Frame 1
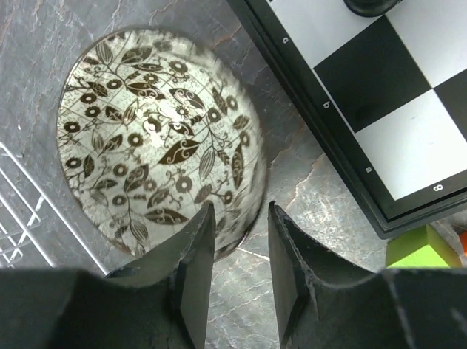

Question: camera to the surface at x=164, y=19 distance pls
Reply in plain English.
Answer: Roughly 195 millimetres from the viewpoint.

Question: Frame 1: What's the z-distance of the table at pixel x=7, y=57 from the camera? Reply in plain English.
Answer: That's 274 millimetres.

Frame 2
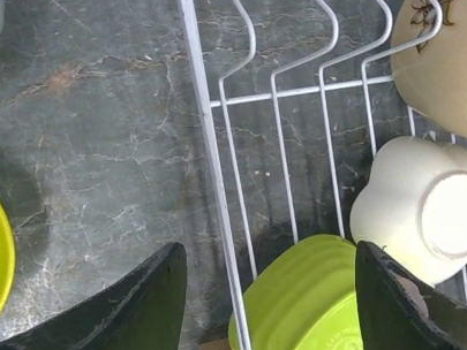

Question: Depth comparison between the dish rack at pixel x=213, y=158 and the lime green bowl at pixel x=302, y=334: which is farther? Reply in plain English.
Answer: That would be the dish rack.

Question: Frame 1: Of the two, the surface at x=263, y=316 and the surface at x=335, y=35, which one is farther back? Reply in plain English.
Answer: That would be the surface at x=263, y=316.

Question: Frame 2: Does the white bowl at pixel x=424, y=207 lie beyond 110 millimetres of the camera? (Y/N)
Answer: Y

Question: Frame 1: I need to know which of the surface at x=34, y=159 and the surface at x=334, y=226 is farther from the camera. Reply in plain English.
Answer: The surface at x=34, y=159 lies farther out.

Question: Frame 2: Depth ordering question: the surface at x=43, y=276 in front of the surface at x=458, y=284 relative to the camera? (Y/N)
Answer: Y

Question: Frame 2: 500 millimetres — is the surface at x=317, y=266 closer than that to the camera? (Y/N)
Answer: Y

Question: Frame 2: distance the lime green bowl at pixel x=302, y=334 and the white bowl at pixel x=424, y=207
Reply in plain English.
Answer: They're about 98 millimetres apart.

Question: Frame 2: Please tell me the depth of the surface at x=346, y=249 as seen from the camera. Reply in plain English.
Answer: I'd say 282 millimetres.

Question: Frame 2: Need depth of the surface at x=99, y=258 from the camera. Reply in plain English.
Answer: About 304 millimetres from the camera.

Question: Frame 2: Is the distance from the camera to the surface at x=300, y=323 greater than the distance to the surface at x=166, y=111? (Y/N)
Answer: N

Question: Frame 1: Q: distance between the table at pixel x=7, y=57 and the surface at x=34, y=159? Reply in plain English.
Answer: About 88 millimetres, straight-line.

